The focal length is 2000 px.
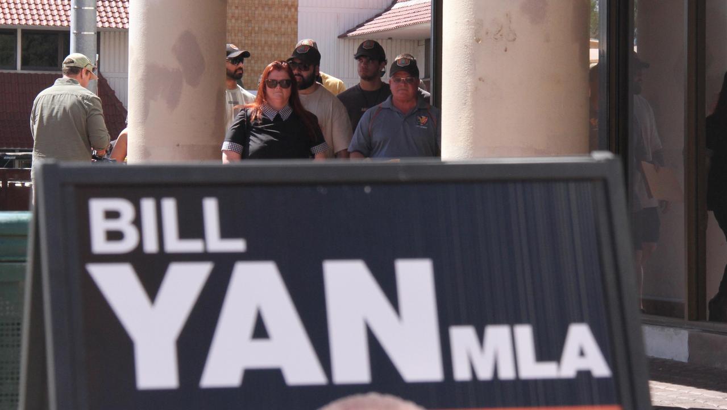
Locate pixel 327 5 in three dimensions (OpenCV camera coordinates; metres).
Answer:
(-1.20, -6.68, 67.19)

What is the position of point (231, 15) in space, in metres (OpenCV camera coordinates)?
(-4.17, -6.00, 63.41)

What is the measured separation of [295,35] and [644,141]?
51.5 m

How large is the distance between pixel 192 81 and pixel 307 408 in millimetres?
9249

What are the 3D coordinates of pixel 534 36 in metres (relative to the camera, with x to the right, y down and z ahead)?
(0.80, -0.79, 9.40)

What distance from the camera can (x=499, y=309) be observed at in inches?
176

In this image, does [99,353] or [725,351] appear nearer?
[99,353]

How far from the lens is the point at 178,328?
14.1 ft

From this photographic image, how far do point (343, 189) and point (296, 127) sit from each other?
8170 mm

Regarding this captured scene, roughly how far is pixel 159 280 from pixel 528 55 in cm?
531

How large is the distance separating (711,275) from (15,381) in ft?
26.6

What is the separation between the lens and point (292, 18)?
215 feet

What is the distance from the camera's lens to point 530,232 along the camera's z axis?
15.0 ft

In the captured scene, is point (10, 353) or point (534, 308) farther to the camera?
point (10, 353)

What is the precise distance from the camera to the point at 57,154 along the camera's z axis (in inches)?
607

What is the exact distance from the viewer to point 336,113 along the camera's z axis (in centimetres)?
1395

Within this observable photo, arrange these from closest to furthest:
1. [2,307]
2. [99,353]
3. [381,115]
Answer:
1. [99,353]
2. [2,307]
3. [381,115]

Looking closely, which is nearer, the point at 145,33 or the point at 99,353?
the point at 99,353

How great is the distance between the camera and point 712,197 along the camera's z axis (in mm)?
14000

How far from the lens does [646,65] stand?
15.0 m

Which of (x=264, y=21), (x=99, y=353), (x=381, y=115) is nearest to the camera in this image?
(x=99, y=353)

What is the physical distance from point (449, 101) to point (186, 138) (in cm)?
399

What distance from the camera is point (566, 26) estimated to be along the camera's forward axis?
9.53 meters
